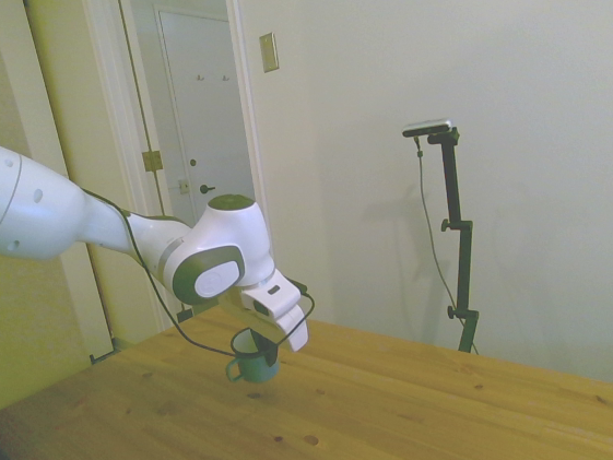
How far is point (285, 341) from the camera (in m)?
0.702
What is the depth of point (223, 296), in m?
0.790
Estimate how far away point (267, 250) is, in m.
0.666
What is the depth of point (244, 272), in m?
0.637
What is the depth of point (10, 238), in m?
0.433
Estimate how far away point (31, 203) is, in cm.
43.1
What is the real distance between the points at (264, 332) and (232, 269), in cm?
17.4
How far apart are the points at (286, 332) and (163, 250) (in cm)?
22.6
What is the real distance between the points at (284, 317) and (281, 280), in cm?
6.2
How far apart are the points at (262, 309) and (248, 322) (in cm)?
10.7
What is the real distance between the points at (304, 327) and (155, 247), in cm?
26.3
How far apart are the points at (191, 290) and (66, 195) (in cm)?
20.2
